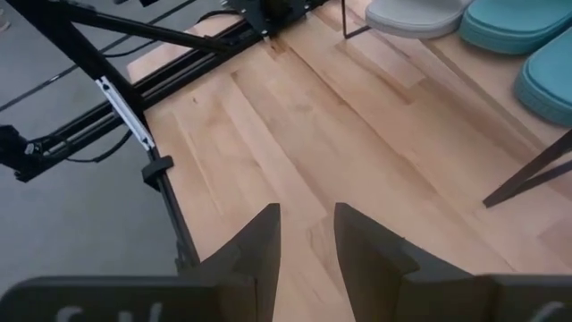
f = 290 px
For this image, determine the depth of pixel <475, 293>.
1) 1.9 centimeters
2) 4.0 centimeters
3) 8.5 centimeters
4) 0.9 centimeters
2

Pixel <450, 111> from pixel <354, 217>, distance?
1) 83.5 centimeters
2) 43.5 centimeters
2

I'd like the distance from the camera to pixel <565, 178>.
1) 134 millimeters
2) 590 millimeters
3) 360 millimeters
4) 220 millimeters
3

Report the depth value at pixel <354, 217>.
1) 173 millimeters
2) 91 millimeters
2

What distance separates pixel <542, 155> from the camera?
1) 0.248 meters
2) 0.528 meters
1

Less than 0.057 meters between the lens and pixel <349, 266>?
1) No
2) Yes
1

